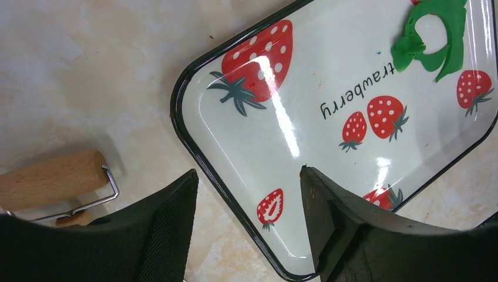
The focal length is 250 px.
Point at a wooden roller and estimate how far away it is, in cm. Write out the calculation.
Position in the image: (53, 177)
Opposite edges: (46, 159), (58, 202)
Apparent size = sqrt((58 - 46)^2 + (202 - 159)^2) = 45 px
Actual size ≈ 2.8 cm
Distance = focal length * actual size / apparent size = 250 * 2.8 / 45 = 15.6 cm
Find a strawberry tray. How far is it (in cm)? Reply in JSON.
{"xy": [177, 112], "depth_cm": 19.0}
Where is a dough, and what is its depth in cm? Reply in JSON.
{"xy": [457, 41], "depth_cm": 27.7}
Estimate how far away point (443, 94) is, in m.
0.29
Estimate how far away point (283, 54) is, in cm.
21.4
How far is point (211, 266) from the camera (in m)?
0.25
